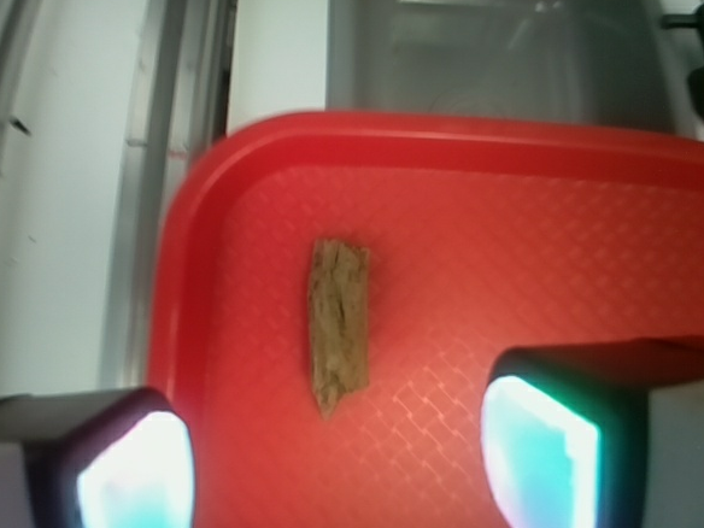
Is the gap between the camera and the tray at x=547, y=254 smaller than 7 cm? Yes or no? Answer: No.
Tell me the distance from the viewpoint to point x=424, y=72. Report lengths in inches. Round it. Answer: 7
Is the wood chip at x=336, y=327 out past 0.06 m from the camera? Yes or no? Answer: Yes.
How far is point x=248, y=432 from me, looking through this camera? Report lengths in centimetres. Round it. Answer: 14
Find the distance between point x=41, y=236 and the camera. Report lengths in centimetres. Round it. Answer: 16
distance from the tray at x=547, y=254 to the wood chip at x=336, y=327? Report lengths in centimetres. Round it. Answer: 9
